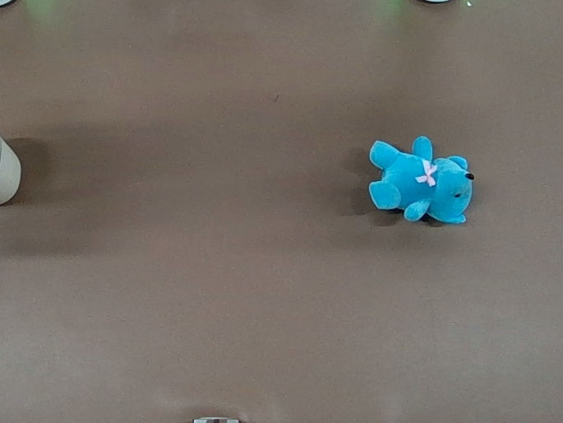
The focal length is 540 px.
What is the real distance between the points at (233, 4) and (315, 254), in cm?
61.1
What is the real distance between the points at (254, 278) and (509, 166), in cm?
58.4
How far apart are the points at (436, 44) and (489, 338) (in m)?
0.640
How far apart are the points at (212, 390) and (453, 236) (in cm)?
55.6
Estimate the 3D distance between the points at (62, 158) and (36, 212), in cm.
12.7
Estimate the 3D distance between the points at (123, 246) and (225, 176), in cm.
25.3
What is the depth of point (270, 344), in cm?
101.3
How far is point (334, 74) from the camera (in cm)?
121.6
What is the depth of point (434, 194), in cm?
102.8
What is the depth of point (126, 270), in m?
1.069
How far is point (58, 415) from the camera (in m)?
0.979
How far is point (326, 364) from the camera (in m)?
0.995
